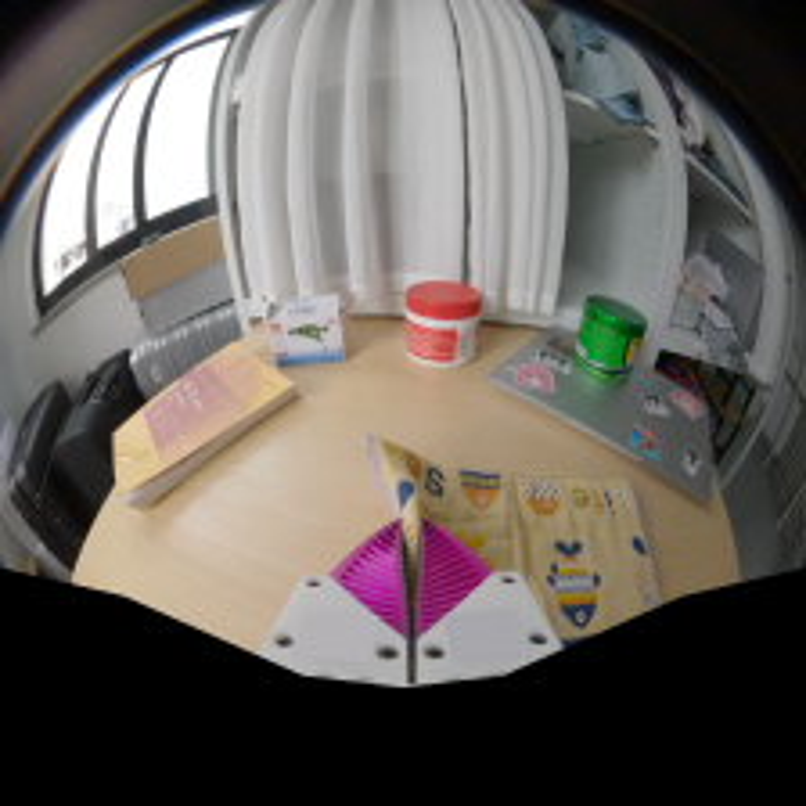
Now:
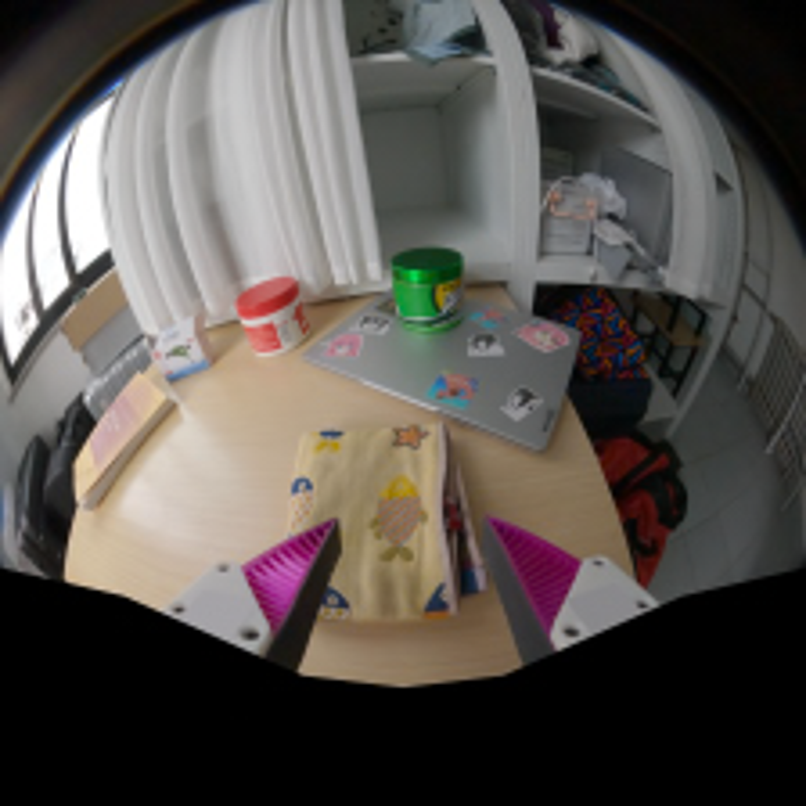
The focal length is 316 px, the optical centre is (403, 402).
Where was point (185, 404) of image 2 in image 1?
[312, 399]
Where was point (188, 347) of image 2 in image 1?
[325, 329]
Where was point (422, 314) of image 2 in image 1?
[608, 363]
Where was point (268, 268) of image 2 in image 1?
[430, 268]
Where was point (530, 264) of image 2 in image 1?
[661, 332]
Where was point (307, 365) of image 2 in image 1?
[487, 388]
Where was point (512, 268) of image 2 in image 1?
[648, 332]
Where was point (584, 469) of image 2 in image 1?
[721, 518]
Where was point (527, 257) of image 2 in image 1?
[660, 325]
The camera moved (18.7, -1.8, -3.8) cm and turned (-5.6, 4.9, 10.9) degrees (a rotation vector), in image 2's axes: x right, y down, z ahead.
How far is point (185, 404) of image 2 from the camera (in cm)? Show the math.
Match in image 1: (312, 399)
Lens distortion: too large to triangulate
Estimated depth ~ 38.2 cm
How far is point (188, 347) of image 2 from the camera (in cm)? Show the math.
Match in image 1: (325, 329)
Lens distortion: too large to triangulate
Estimated depth ~ 40.7 cm
